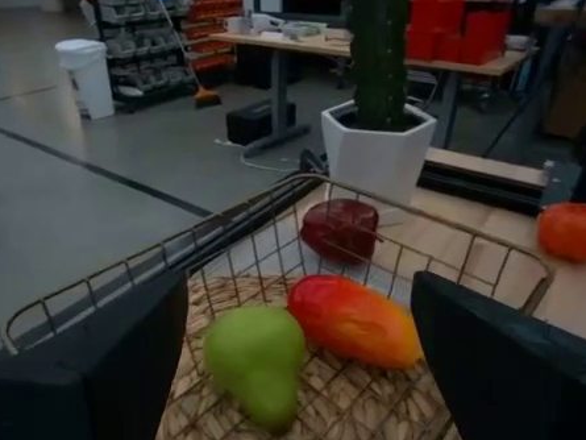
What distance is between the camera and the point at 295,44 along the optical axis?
8.262 ft

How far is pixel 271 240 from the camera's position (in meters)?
0.551

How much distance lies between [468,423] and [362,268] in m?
0.423

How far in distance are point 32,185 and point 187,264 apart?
270.4cm

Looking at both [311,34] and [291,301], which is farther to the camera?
[311,34]

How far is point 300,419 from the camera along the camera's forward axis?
0.325 m

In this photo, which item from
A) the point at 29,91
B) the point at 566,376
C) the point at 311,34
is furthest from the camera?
the point at 29,91

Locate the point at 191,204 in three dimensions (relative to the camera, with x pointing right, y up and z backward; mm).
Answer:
(-592, 88, -2452)

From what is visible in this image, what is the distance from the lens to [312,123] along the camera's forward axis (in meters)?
3.557

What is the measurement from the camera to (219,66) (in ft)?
14.598

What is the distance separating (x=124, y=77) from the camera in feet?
12.831

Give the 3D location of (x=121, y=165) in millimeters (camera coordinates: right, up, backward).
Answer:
(-1201, 383, -2916)

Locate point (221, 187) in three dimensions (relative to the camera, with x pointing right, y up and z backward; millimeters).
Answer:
(-449, 202, -2654)

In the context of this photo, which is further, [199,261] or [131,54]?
[131,54]

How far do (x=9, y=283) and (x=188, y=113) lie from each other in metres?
2.432

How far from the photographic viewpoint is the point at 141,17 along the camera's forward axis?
12.687 feet

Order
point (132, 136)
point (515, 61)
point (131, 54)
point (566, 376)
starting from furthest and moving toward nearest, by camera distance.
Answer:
point (131, 54) → point (132, 136) → point (515, 61) → point (566, 376)

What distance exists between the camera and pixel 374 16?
18.86 inches

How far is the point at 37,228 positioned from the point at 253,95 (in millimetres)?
2659

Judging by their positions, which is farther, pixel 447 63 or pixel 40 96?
pixel 40 96

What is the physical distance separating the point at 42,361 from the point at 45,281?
6.901ft

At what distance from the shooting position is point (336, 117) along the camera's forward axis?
594 millimetres

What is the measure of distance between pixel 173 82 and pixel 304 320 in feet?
13.812
